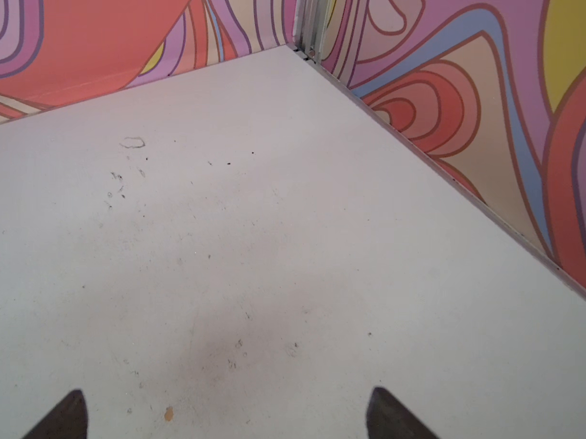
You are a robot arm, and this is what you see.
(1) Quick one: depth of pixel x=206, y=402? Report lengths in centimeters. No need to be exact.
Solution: 21 centimeters.
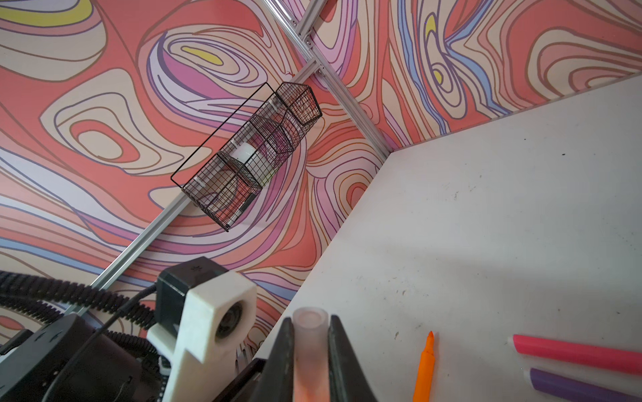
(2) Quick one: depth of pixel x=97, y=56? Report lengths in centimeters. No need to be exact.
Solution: 51 centimeters.
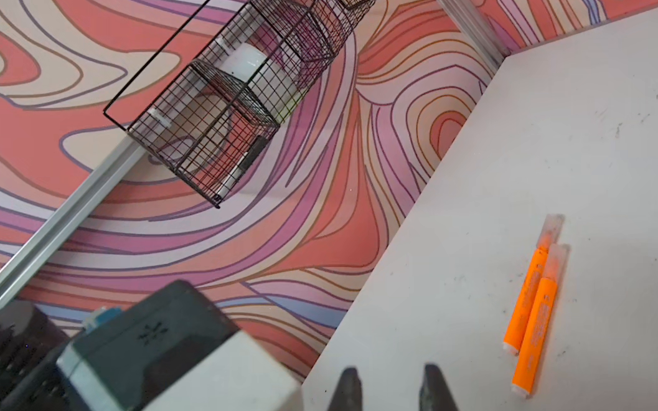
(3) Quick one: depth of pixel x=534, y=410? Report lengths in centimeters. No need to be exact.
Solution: 33 centimeters.
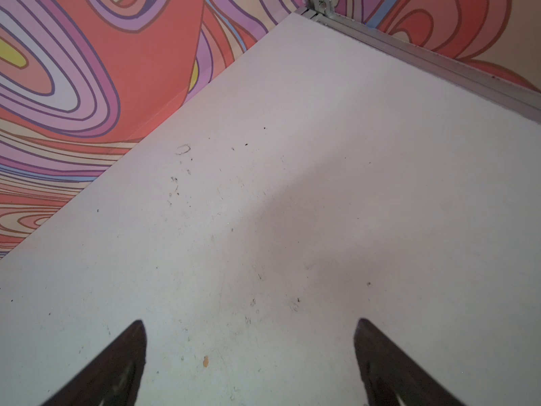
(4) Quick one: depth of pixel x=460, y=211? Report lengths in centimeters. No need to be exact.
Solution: 18 centimeters.
